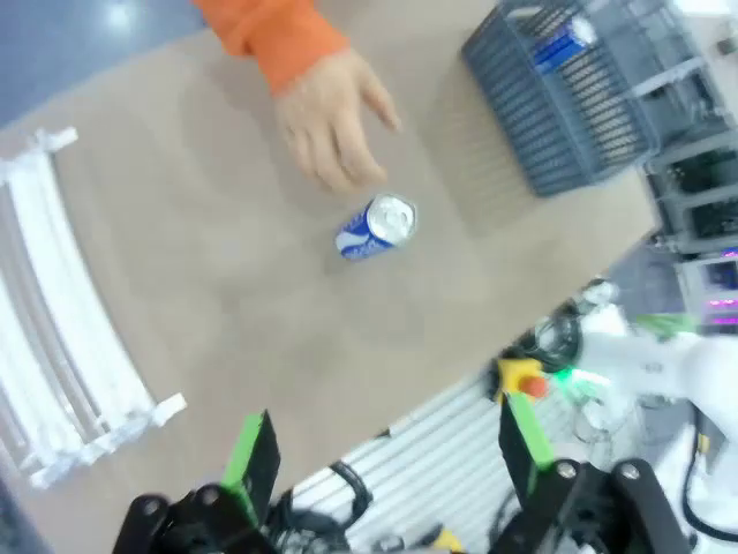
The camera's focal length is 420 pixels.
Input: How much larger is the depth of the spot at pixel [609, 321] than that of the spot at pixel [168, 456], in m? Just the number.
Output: 0.402
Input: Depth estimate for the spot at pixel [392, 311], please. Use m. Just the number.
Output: 0.530
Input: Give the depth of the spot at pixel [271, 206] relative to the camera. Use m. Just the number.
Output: 0.483
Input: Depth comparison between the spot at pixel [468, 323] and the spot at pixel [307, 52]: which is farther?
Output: spot at pixel [468, 323]
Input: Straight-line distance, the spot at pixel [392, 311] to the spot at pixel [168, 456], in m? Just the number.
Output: 0.332
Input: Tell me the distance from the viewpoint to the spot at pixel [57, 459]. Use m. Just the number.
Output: 0.364
